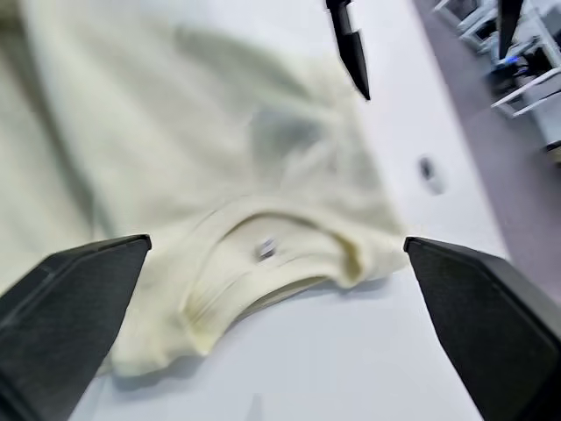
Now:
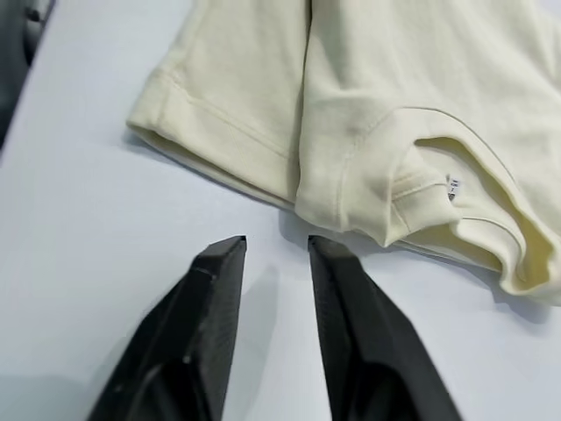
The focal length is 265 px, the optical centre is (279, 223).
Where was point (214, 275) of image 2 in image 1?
on the gripper
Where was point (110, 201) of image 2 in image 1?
out of view
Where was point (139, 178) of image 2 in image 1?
out of view
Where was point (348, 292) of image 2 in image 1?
on the gripper
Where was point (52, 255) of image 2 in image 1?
out of view
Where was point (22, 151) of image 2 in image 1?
out of view
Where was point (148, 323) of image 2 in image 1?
on the gripper
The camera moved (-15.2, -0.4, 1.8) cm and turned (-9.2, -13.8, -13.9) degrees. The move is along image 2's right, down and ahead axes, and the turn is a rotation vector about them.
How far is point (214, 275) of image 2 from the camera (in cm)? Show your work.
In image 1: it moves with the camera, so can't triangulate
Depth ≈ 6.8 cm
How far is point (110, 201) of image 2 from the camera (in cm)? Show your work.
In image 1: out of view, so can't triangulate
Depth ≈ 10.9 cm
